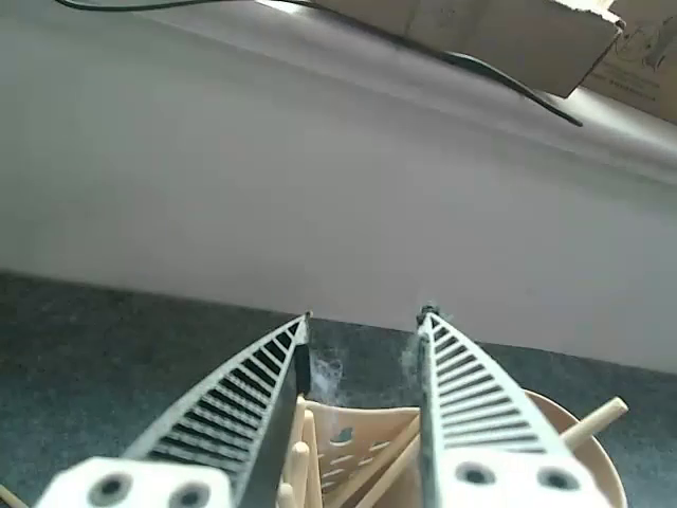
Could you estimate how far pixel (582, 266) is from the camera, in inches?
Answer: around 17.7 inches
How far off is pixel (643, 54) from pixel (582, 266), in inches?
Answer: around 7.3 inches
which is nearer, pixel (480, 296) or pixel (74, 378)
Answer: pixel (74, 378)
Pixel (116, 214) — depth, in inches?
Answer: around 14.6 inches
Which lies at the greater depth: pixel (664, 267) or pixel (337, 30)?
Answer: pixel (664, 267)
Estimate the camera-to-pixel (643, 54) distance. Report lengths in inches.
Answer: around 14.6 inches
